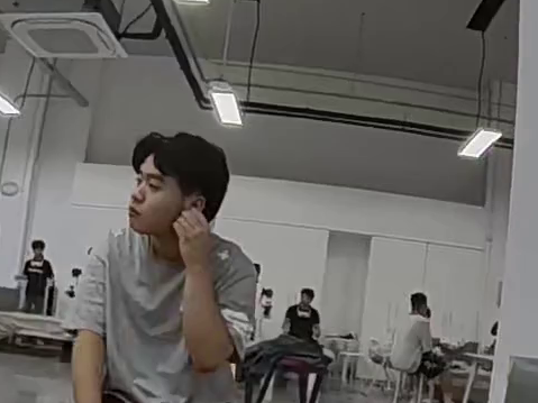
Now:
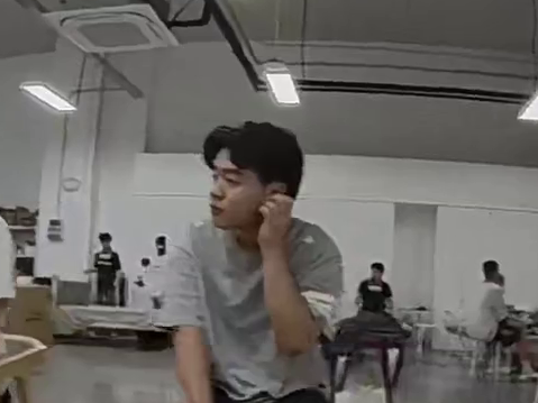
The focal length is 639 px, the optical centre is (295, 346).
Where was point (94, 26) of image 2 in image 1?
[45, 31]
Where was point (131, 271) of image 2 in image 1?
[63, 280]
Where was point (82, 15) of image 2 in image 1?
[34, 18]
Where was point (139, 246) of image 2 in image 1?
[72, 256]
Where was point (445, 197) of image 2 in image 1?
[380, 227]
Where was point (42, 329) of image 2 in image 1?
out of view
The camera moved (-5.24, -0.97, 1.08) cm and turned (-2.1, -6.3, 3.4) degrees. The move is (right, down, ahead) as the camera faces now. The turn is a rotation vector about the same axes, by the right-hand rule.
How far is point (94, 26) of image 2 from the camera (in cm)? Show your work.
Same point in image 1: (45, 31)
Lens distortion: too large to triangulate
Depth by eye ≈ 539.2 cm
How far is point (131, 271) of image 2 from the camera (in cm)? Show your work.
Same point in image 1: (63, 280)
Lens distortion: too large to triangulate
Depth by eye ≈ 855.9 cm
